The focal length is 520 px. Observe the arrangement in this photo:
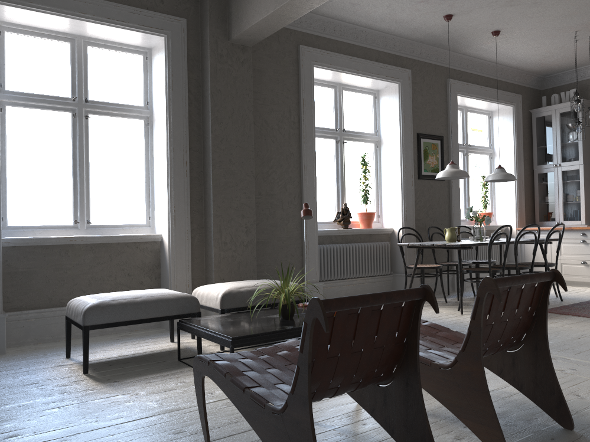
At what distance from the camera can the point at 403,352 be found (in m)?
1.95

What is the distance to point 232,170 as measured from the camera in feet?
16.8

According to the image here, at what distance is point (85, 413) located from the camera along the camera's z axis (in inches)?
108

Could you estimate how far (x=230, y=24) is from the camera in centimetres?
509

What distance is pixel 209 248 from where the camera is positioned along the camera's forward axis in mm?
5075

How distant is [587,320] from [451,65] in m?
4.05

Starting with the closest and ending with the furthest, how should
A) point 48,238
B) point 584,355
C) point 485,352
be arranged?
1. point 485,352
2. point 584,355
3. point 48,238

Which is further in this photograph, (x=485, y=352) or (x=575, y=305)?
(x=575, y=305)

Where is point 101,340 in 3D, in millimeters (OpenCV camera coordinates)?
(-1660, 1029, 4565)

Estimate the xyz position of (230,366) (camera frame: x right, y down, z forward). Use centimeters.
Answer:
(-26, 60, 217)

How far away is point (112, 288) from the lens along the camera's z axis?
4890 millimetres

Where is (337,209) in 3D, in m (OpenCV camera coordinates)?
(0.54, -0.15, 6.61)

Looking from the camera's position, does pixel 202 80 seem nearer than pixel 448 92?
Yes

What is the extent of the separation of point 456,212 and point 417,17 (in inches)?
107

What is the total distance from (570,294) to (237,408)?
594 cm

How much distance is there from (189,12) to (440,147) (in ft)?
12.3

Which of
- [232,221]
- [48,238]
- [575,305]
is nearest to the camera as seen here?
[48,238]

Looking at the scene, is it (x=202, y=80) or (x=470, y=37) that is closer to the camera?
(x=202, y=80)

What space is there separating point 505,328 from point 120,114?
4.15 metres

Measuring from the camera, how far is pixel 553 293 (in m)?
6.67

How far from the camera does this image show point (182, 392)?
304cm

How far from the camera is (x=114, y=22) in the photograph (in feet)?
15.5

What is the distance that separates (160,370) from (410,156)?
4.42 metres
